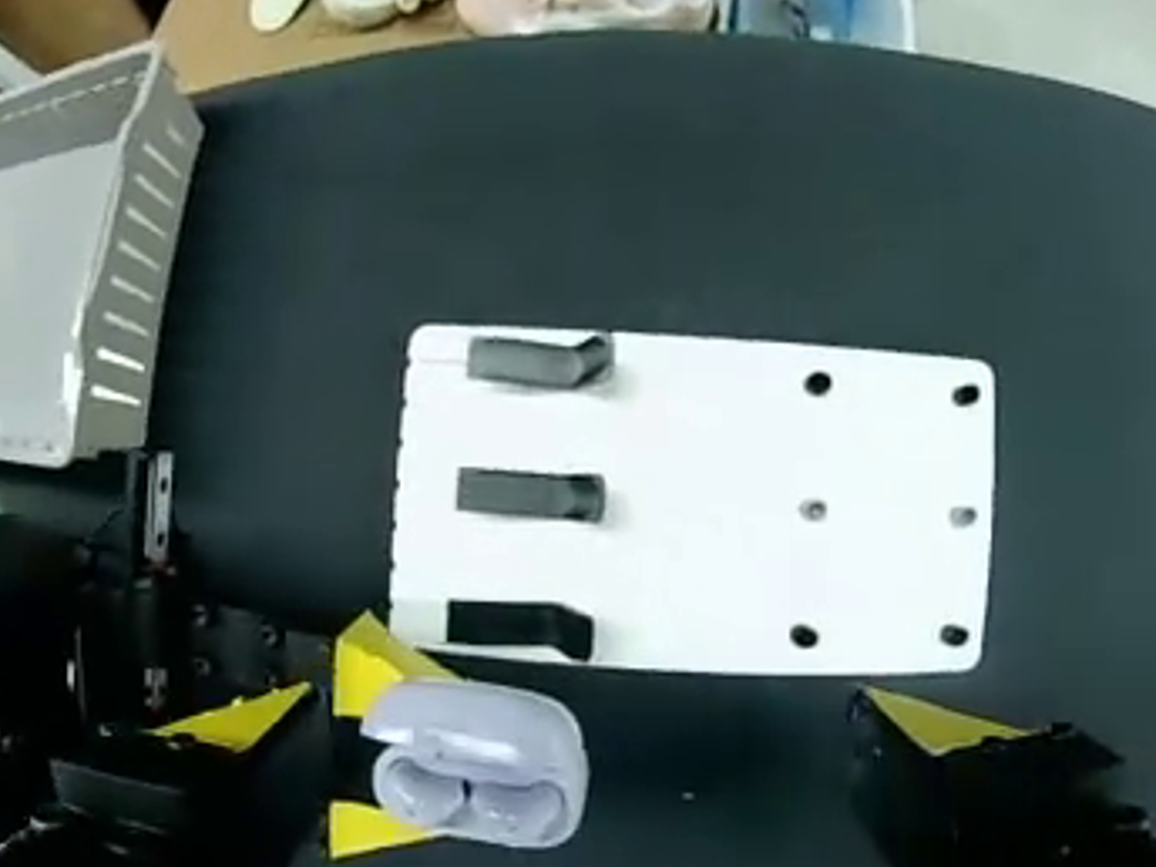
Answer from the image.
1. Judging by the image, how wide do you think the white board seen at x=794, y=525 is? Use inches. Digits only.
6.3
